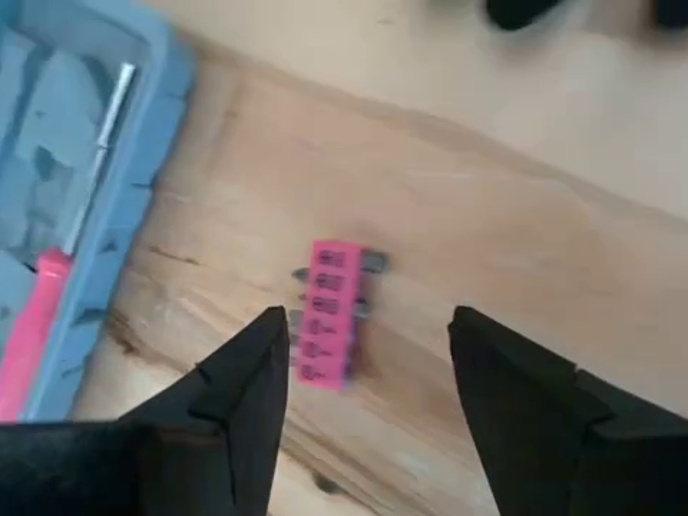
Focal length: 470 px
Which lies at a shorter distance from the camera: the spot at 536,198 or the spot at 208,192? Answer: spot at 536,198
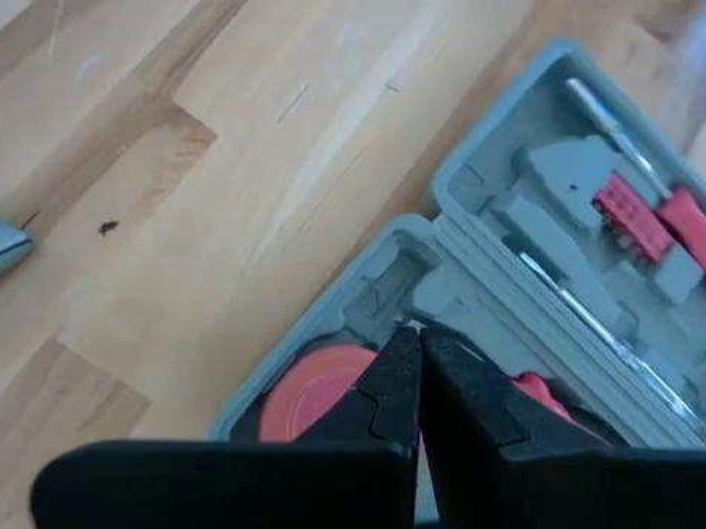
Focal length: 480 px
Which lies at a shorter distance from the camera: the spot at 262,31 or the spot at 361,366? Answer: spot at 361,366
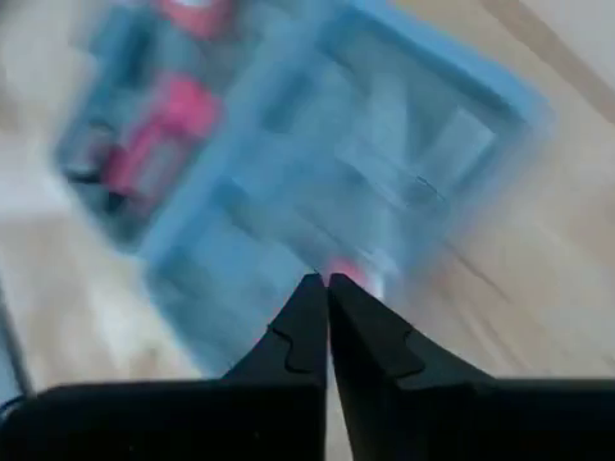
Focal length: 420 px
Which lies at a shorter distance from the camera: the spot at 276,256 or the spot at 586,375? Answer: spot at 586,375
